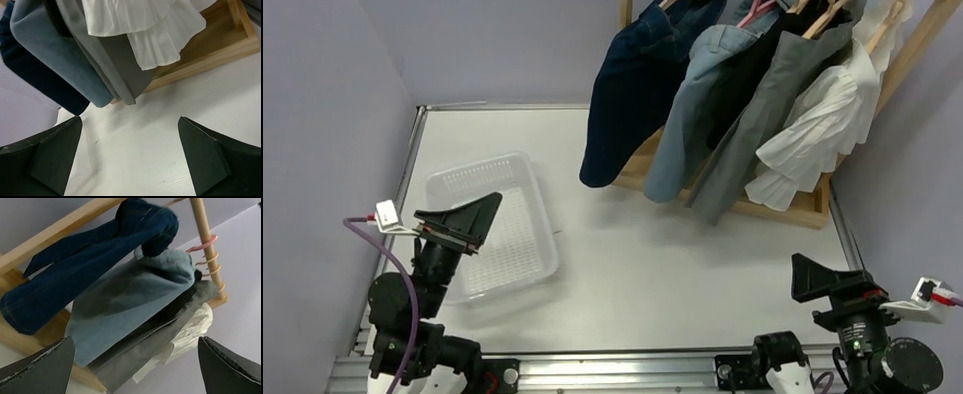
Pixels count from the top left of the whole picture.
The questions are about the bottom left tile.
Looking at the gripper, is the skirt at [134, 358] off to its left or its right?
It's left for the skirt at [134, 358].
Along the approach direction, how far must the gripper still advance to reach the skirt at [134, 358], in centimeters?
Roughly 17.7 cm ahead of the tips.
